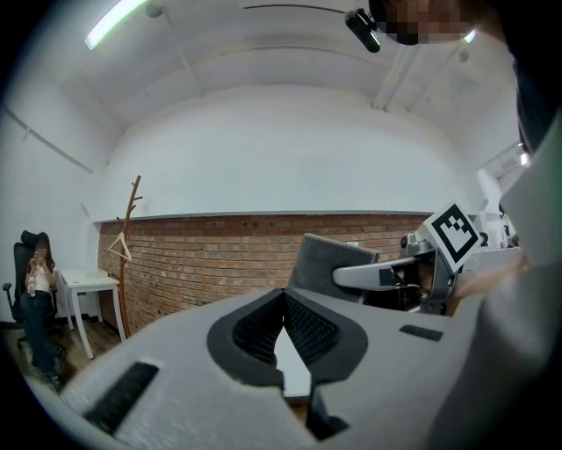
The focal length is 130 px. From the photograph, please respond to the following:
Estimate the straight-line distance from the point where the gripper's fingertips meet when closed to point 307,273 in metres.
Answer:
0.085

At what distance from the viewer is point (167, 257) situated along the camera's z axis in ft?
2.963

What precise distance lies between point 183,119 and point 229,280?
5.802 ft

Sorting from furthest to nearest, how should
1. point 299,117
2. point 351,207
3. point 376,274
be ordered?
1. point 299,117
2. point 351,207
3. point 376,274

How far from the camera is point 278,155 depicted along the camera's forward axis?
34.64 inches

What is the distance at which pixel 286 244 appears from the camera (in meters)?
0.926

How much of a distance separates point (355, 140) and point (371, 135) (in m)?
0.189

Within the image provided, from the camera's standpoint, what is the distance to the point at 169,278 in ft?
2.831

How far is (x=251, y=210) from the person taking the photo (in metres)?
0.828

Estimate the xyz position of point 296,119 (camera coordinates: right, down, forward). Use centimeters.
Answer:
(12.5, -84.7, 90.8)

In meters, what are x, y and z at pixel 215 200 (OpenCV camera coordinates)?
(-0.446, -0.156, 0.847)

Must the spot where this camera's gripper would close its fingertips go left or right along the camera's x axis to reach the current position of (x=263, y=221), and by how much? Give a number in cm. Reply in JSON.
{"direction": "left", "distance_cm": 13.3}

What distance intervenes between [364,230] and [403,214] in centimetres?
37.5

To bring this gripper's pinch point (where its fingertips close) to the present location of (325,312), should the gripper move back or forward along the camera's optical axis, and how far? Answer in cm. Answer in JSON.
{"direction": "back", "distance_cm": 4.7}

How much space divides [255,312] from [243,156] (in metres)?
1.030

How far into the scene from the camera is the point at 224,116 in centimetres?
103.0

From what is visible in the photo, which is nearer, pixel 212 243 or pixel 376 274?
pixel 376 274

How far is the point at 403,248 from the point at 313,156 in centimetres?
87.7

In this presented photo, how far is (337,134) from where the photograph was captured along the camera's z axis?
87.9 centimetres

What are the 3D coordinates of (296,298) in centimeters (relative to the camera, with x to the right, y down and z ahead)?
(1.1, 5.4, 8.8)

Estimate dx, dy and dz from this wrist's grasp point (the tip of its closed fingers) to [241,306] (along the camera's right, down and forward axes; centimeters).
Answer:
(-3.4, 0.0, -3.5)

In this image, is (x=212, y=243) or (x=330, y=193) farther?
(x=212, y=243)

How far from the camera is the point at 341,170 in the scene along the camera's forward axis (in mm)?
851

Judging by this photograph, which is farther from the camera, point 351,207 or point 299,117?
point 299,117

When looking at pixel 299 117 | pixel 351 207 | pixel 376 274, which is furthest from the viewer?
pixel 299 117

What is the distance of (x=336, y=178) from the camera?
0.846m

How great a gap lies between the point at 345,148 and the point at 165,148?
5.524 ft
